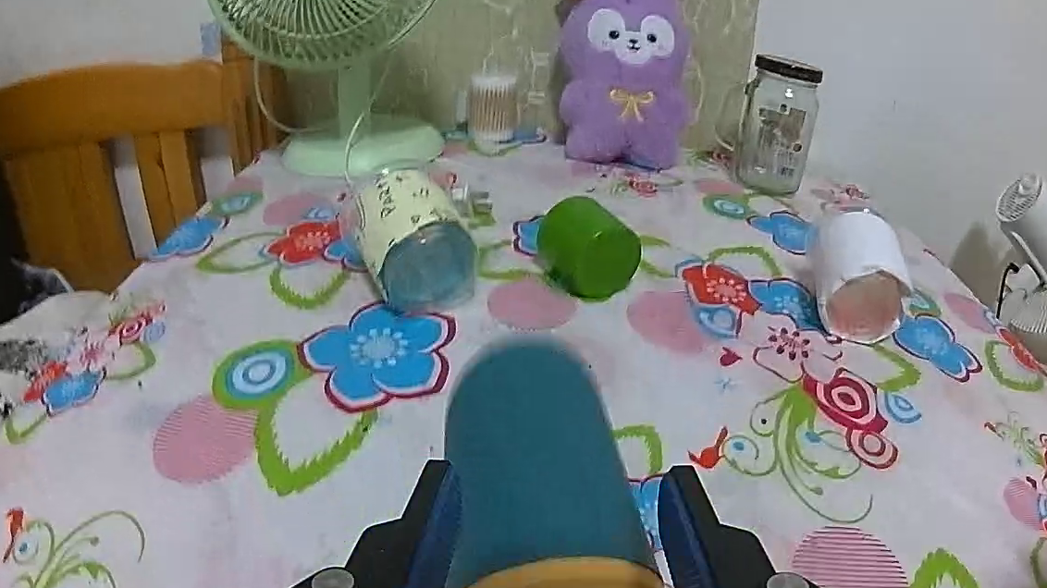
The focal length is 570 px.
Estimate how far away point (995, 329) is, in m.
0.377
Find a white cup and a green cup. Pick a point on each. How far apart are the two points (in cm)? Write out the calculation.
White cup: at (862, 285), depth ≈ 31.7 cm
Green cup: at (589, 248), depth ≈ 32.9 cm
Offset across the image ≈ 17.2 cm
Depth offset = 32.9 - 31.7 = 1.2 cm
Straight-line distance = √(offset across the image² + depth offset²) = √(17.2² + 1.2²) = 17.2 cm
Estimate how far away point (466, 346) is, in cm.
30.3
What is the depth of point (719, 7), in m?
0.575
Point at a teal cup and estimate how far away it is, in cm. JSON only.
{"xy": [543, 497], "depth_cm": 13.4}
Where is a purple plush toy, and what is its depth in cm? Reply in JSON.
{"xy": [626, 81], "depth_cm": 53.2}
